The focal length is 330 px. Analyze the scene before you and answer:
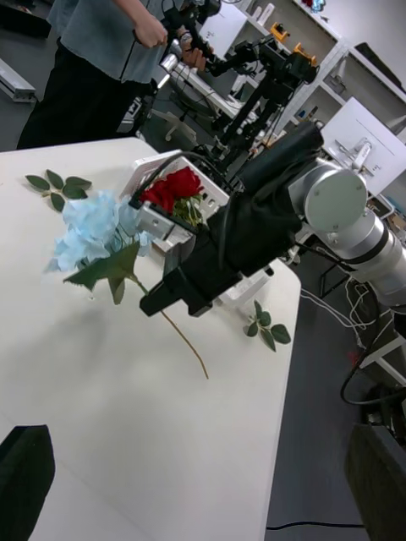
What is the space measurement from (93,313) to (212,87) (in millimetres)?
2886

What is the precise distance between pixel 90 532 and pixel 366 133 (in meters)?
3.075

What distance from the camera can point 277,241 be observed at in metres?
0.342

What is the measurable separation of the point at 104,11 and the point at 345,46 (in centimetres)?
462.3

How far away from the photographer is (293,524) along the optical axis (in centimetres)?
133.7

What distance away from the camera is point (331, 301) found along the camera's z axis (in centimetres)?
318.0

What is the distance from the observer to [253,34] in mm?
4662

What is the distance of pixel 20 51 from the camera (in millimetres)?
2856

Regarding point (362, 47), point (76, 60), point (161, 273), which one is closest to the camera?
point (161, 273)

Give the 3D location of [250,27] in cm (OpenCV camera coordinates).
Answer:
(70.1, -344.7, 463.8)

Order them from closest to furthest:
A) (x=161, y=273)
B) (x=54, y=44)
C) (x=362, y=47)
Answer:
(x=161, y=273) → (x=54, y=44) → (x=362, y=47)

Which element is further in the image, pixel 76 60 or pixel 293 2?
pixel 293 2

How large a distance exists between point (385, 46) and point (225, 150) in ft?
15.267

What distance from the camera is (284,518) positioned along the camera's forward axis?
1348mm

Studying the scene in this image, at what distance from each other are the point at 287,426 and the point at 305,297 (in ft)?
4.600

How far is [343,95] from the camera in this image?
4739 mm

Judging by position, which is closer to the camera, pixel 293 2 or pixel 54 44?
pixel 54 44

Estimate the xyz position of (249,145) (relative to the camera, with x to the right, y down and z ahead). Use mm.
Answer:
(162, -423, 1118)

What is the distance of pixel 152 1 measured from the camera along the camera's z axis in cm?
112.9

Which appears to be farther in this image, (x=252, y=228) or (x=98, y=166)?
(x=98, y=166)

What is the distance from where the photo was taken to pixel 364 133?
2.668 m

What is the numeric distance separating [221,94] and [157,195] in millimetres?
2543

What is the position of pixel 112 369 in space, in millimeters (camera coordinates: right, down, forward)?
(-124, 139, 464)
